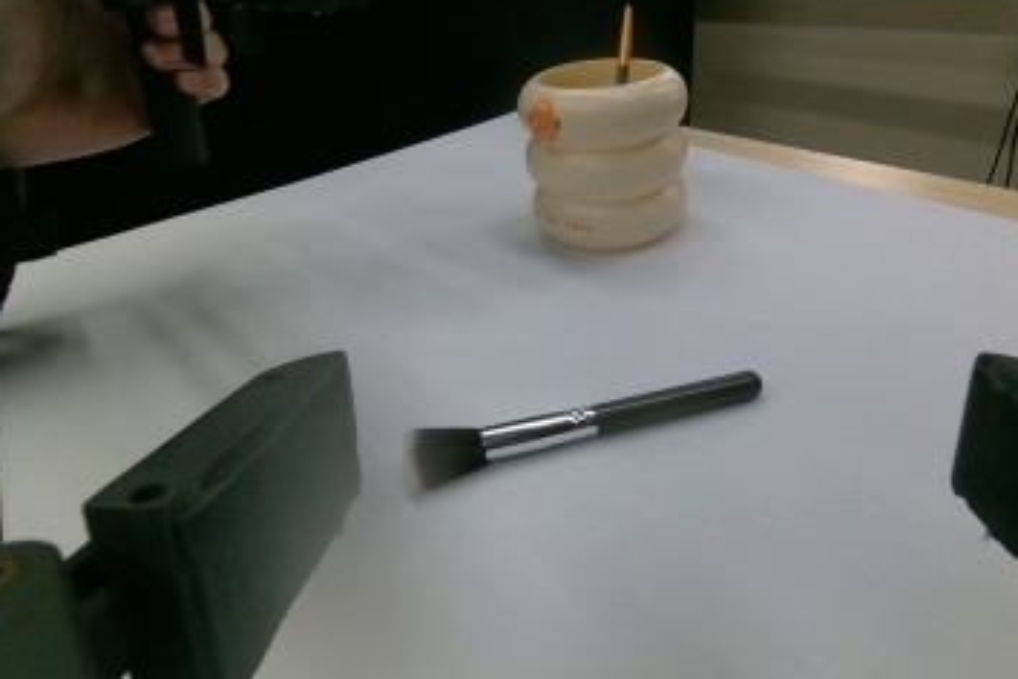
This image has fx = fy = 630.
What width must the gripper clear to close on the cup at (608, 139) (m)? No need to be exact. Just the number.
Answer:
0.10
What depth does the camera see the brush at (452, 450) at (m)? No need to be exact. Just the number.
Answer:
0.24
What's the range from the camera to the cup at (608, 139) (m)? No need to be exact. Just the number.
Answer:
0.35
